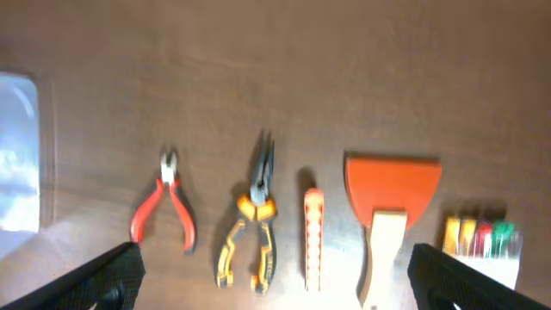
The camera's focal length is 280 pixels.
distance from the surface at 245,209 to the surface at 362,114 is roughly 14.7 cm
Along the camera's viewing axis, the surface at 362,114 is 27.5 cm out.
The Euclidean distance from the surface at 144,213 to the surface at 280,213 measures 14.0 cm.
The camera's distance to the surface at 245,209 comes out to 27.3 cm.
The surface at 77,148 sits 28.1 cm from the camera.
From where the picture was taken, the surface at 301,170 is about 28.7 cm away.
From the surface at 262,222 to the surface at 77,148 it is 20.2 cm.
In camera coordinates, the surface at 144,213 has a depth of 28.5 cm.
